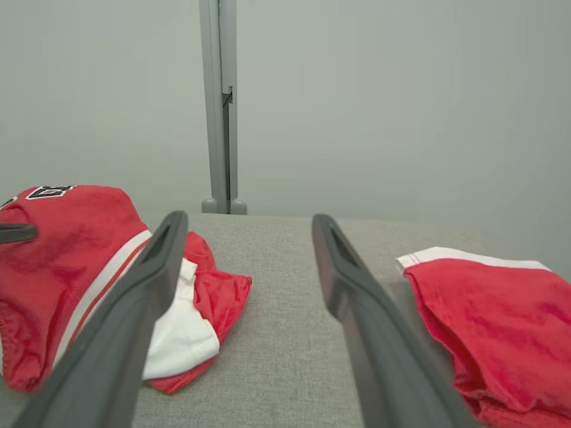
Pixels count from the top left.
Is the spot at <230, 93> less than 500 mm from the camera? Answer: no
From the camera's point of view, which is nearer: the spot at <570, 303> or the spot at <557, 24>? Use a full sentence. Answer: Of the spot at <570, 303> and the spot at <557, 24>, the camera is closer to the spot at <570, 303>.
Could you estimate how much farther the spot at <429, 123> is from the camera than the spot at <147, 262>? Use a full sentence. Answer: The distance from the camera to the spot at <429, 123> minus the distance to the spot at <147, 262> comes out to 562 mm.
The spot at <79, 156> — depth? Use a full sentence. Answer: The distance from the camera to the spot at <79, 156> is 673 mm.
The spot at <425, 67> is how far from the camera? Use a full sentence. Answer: From where the picture was taken, the spot at <425, 67> is about 592 mm away.
